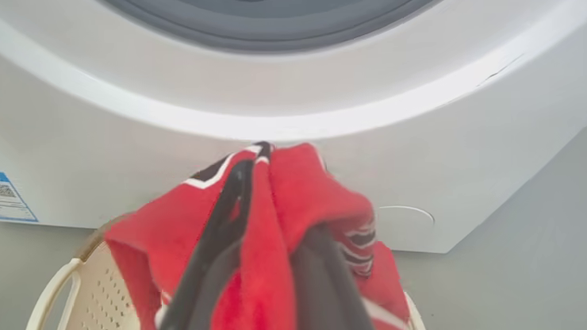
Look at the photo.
Of the surface at [14, 171] and the washing machine seen at [324, 80], the one nearer the lens is the washing machine seen at [324, 80].
The distance from the camera to the surface at [78, 232] is 48.9cm.
Between the surface at [402, 227] and the surface at [404, 157], the object deeper in the scene is the surface at [402, 227].
The camera sees the surface at [324, 118] at a depth of 33.9cm.
The real-world distance between the surface at [324, 118] and the washing machine seen at [324, 80] is approximately 3.7cm.
